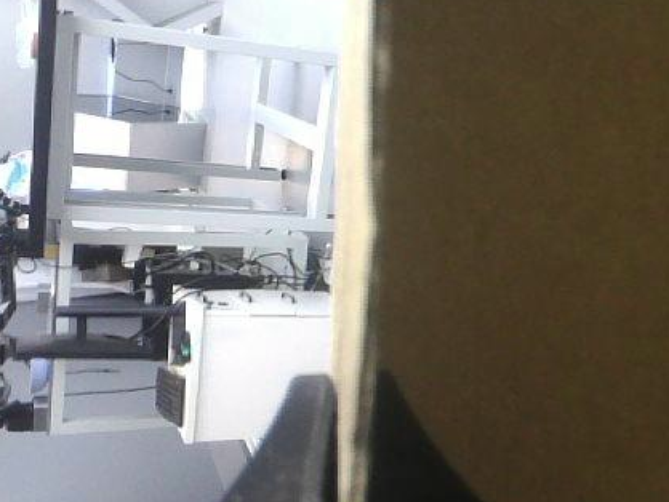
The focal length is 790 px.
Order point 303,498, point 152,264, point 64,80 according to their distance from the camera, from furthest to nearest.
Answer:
point 152,264, point 64,80, point 303,498

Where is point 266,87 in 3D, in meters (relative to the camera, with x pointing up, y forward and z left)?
(0.711, 3.397, 0.294)

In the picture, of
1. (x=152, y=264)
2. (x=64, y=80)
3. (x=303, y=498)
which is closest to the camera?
(x=303, y=498)

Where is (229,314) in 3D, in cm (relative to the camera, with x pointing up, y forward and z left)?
(-18.6, 234.1, 30.9)

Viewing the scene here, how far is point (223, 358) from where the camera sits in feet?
7.70

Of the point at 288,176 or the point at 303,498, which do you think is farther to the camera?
the point at 288,176

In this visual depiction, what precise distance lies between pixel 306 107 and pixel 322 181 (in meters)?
0.45

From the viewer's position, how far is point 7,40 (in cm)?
400.5

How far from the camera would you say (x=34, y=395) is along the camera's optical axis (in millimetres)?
2823

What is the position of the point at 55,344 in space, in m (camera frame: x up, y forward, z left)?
(-0.288, 2.470, 0.862)

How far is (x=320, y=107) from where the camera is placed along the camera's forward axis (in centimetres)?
272.8

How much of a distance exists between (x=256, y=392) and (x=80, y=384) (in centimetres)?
105.3

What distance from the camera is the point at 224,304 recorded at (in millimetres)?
2418

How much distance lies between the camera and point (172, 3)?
13.218 ft

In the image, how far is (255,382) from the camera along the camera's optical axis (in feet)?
7.84

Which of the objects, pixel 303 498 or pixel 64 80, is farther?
pixel 64 80

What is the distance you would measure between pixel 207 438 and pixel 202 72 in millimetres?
2568

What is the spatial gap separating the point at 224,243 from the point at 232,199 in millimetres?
571

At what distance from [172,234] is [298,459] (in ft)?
9.13

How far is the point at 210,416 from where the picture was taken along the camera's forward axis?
92.68 inches

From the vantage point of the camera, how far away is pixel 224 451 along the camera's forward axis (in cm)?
362.7

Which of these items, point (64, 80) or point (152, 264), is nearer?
point (64, 80)

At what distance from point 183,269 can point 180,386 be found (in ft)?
2.29
